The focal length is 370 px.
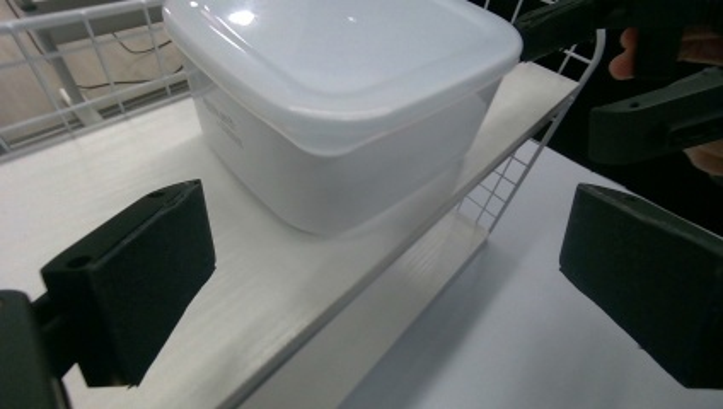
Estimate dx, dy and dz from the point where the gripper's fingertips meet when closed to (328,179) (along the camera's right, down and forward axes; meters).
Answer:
(-0.022, -0.011, 0.022)

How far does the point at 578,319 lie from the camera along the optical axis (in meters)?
0.369

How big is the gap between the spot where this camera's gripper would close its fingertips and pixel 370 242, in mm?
47

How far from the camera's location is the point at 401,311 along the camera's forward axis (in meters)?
0.339

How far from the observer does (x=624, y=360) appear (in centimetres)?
34.6

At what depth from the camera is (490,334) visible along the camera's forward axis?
0.349 m

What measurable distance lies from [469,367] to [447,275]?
0.086 metres

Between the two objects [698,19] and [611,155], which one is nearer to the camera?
[611,155]

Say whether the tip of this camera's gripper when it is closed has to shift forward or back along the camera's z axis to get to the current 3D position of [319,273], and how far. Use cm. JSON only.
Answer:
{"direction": "forward", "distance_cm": 3.3}

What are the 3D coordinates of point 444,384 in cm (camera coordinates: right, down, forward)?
(7.0, 15.3, 31.4)

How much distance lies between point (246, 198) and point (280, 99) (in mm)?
71

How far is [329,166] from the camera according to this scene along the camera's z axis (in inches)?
5.08

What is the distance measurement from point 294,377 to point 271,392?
0.019 m

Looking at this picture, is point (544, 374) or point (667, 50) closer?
point (667, 50)

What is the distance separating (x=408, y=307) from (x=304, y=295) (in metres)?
0.222

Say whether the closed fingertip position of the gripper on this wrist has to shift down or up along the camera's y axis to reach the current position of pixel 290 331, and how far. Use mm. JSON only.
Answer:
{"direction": "down", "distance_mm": 42}

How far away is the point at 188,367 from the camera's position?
0.118 m

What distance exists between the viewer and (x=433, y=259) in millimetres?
380

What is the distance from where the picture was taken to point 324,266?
5.78 inches

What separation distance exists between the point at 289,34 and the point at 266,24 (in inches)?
0.47

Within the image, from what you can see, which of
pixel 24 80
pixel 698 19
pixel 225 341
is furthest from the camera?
pixel 24 80

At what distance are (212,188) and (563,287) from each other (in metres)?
0.373

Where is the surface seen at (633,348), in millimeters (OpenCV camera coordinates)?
(263, 139, 355)

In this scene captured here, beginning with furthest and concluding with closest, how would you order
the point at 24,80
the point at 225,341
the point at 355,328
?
the point at 24,80
the point at 355,328
the point at 225,341

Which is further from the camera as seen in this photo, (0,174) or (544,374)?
(544,374)

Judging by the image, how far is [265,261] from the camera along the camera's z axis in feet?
0.480

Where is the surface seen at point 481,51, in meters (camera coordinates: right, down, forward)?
(0.048, -0.061, 0.148)
